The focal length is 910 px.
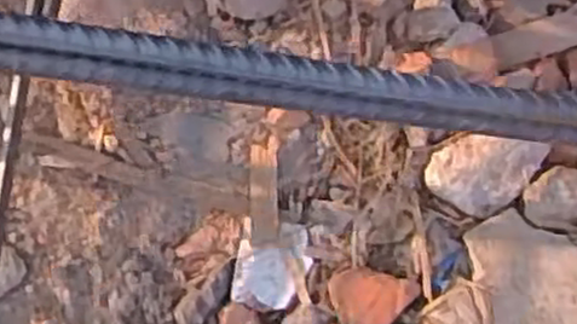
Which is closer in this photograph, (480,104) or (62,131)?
(480,104)

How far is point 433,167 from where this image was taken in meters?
0.419

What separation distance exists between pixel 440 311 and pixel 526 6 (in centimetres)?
15.5

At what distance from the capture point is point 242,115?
439 millimetres

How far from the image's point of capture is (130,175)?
17.11 inches

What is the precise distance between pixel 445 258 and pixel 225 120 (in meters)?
0.123

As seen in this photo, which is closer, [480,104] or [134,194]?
[480,104]

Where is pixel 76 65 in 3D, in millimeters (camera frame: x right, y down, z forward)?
(-64, -29, 285)

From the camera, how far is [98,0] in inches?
17.90

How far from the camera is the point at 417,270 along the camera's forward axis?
407 millimetres

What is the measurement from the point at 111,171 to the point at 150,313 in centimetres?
6.9

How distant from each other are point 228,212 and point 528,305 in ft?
0.468

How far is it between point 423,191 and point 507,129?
0.143 meters

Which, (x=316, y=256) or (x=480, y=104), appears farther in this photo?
(x=316, y=256)

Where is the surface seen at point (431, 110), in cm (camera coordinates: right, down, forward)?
(4.4, -1.6, 27.6)

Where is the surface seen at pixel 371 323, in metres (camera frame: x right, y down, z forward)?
(0.037, 0.071, 0.400)

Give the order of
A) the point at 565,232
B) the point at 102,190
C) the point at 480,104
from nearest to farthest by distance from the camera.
the point at 480,104, the point at 565,232, the point at 102,190

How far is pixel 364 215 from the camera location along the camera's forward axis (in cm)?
42.0

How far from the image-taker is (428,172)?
1.378 feet

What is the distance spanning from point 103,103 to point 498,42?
0.190 m

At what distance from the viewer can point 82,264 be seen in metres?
0.431

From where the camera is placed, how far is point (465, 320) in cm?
39.6

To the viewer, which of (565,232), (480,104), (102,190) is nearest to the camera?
(480,104)
